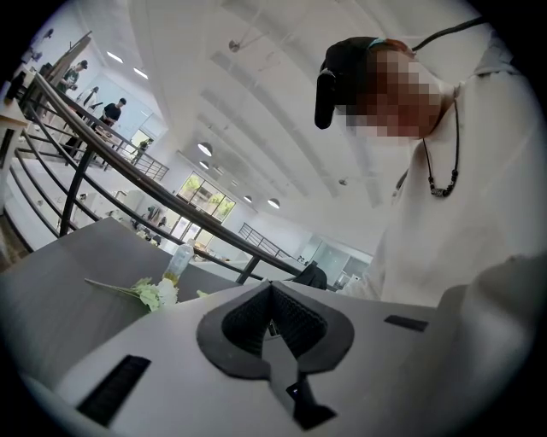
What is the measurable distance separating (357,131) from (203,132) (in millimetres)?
5332

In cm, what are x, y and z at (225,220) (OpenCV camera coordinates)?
(-268.6, 17.0, 729.7)

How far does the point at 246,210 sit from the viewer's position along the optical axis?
784.0 cm

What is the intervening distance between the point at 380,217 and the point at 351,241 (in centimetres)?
112.5

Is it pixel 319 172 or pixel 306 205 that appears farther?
pixel 306 205

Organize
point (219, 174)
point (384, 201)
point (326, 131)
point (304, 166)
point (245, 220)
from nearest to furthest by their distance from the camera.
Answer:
point (326, 131) < point (384, 201) < point (304, 166) < point (219, 174) < point (245, 220)

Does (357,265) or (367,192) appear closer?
(367,192)

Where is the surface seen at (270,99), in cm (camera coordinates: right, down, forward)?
(-1.7, -276.8, 238.9)

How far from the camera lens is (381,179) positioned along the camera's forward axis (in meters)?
2.387

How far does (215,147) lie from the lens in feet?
16.507

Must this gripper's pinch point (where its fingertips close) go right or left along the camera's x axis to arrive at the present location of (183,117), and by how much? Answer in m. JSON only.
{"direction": "left", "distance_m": 2.970}

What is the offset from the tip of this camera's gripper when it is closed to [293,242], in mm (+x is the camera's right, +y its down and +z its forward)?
(897, 969, 5031)

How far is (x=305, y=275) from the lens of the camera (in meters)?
1.000

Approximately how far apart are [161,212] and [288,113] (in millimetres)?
7011

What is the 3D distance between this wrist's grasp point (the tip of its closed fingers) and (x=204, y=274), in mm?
720

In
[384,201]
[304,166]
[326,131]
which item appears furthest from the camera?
[304,166]

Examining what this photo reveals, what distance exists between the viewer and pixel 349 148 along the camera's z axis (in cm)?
227.8

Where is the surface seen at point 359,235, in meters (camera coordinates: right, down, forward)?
(2.564, 0.534, 3.322)

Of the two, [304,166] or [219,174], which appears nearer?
[304,166]

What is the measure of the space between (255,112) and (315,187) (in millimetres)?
3118

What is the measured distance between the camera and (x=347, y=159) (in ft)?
8.726

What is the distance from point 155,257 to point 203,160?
6.714 meters

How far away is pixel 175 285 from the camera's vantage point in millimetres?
423

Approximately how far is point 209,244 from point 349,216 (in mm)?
7186

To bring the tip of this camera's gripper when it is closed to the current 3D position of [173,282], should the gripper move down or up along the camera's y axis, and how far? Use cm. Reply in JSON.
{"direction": "down", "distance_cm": 20.3}

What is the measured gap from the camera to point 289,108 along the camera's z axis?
2411mm

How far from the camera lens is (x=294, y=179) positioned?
4.749m
